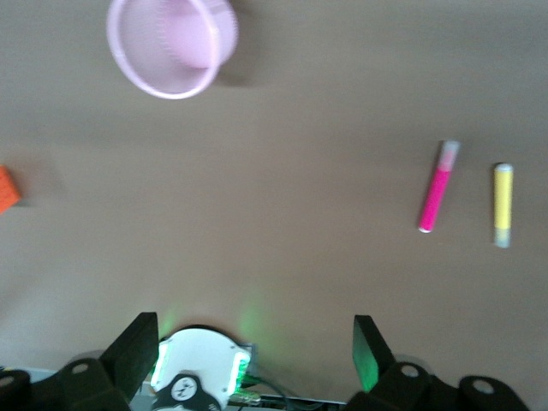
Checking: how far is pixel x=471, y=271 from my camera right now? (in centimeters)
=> 49.8 centimeters
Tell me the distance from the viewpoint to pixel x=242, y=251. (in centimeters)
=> 51.5 centimeters
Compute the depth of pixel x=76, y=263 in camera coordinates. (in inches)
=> 22.2 inches
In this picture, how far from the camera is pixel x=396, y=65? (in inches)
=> 13.6 inches
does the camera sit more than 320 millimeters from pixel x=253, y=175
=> Yep
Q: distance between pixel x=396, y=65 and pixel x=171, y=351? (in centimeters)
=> 61.3 centimeters
